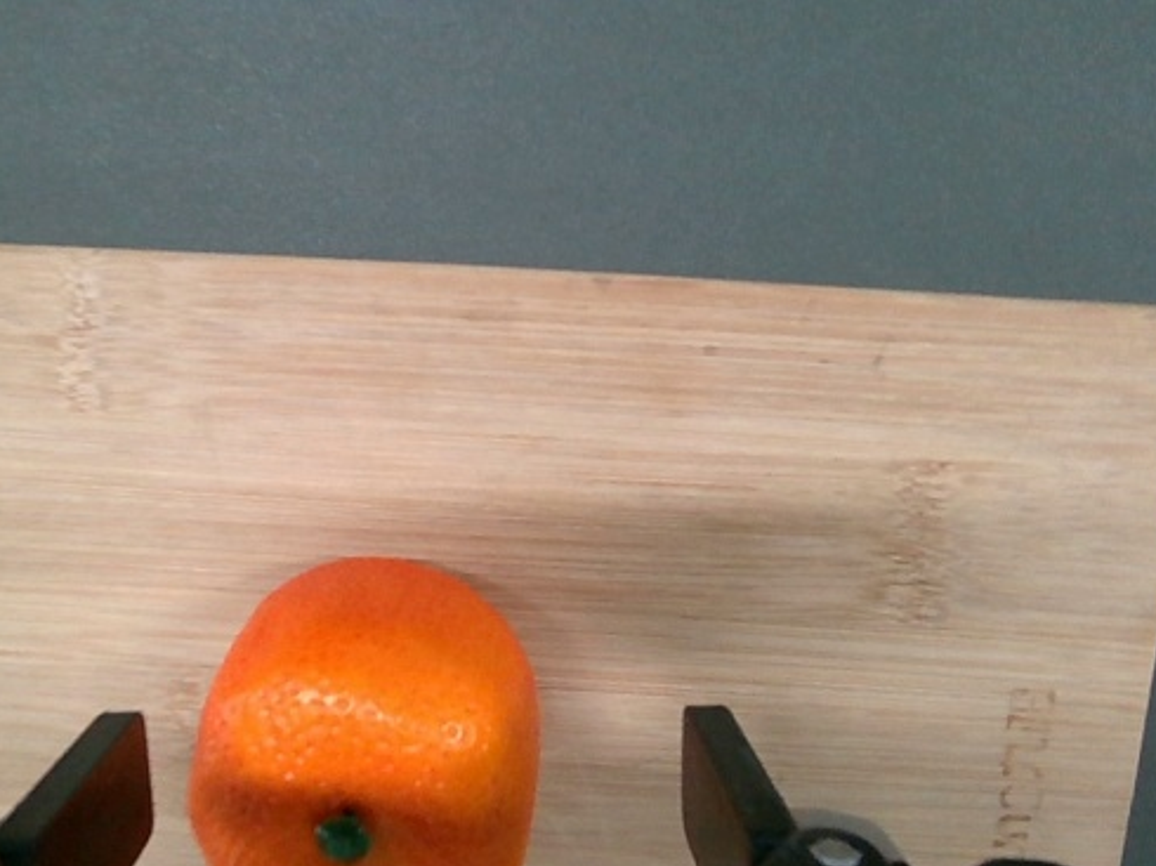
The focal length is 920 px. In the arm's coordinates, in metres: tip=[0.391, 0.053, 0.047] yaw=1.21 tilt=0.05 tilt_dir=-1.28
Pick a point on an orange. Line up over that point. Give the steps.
Orange: at (366, 737)
Going straight down, the gripper lands at: (419, 768)
Error right in the image ≈ -0.006 m
Error up in the image ≈ 0.015 m
Image right, in the arm's axes = (cos(yaw), sin(yaw)) = (cos(1.21), sin(1.21)) = (0.353, 0.936)
Image up, in the arm's axes = (-sin(yaw), cos(yaw)) = (-0.936, 0.353)
Move = error right × image right + error up × image up = -0.006 × (0.353, 0.936) + 0.015 × (-0.936, 0.353) = (-0.016, 0.000) m
New position = tip + move = (0.391, 0.053) + (-0.016, 0.000) = (0.375, 0.053) m
Distance to move = √((-0.016)² + 0.000²) = 0.016 m
Lined up before moving (within 0.02 m)? 0.016 < 0.02, so yes
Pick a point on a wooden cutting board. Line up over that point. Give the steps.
Wooden cutting board: at (871, 520)
Going straight down, the gripper lands at: (419, 768)
Error right in the image ≈ 0.095 m
Error up in the image ≈ 0.035 m
Image right, in the arm's axes = (cos(yaw), sin(yaw)) = (cos(1.21), sin(1.21)) = (0.353, 0.936)
Image up, in the arm's axes = (-sin(yaw), cos(yaw)) = (-0.936, 0.353)
Move = error right × image right + error up × image up = 0.095 × (0.353, 0.936) + 0.035 × (-0.936, 0.353) = (0.001, 0.101) m
New position = tip + move = (0.391, 0.053) + (0.001, 0.101) = (0.392, 0.154) m
Distance to move = √(0.001² + 0.101²) = 0.101 m
Lined up before moving (within 0.02 m)? 0.101 ≥ 0.02, so no
